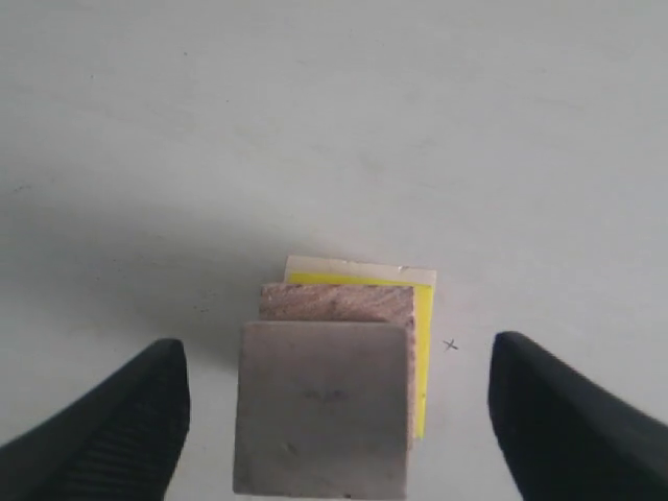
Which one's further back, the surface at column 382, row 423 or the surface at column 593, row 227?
The surface at column 593, row 227
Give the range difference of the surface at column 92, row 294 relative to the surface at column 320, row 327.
Approx. 22.6 cm
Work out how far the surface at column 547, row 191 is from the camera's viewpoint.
Approx. 35.1 cm
